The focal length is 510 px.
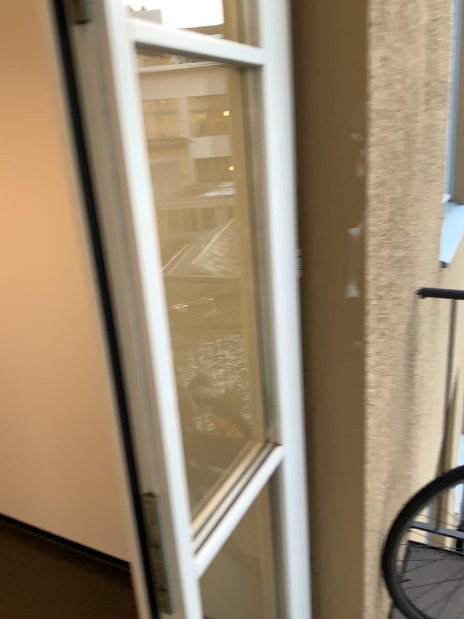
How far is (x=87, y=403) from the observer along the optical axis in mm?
1854

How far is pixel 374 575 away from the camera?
1.50m

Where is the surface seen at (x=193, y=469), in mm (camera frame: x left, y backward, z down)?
(119, -1622, 526)

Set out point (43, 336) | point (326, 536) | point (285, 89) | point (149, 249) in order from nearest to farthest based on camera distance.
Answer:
point (149, 249), point (285, 89), point (326, 536), point (43, 336)

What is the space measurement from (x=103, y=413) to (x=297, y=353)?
3.07 ft

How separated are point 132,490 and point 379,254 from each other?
0.75 m

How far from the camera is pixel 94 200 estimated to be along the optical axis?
0.62 meters

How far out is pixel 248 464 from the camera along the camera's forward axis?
1054 mm

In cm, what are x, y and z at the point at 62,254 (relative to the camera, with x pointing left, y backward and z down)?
(55, -167, -16)

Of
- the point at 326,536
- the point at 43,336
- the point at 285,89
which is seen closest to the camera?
the point at 285,89

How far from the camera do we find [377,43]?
1.02 meters

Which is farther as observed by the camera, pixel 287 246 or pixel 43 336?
pixel 43 336

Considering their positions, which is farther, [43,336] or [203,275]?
[43,336]

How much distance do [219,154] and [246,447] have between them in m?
0.79

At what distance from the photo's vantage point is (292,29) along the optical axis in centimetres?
102

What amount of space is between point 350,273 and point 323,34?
1.57ft

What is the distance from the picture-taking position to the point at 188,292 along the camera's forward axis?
1460 millimetres

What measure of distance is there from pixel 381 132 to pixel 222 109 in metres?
0.38

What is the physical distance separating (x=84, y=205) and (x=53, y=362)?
1378 mm

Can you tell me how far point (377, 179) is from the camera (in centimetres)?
110

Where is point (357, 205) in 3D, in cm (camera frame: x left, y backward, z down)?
(-26, -106, -20)

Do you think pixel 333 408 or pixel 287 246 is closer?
pixel 287 246

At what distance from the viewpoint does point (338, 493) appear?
1303mm
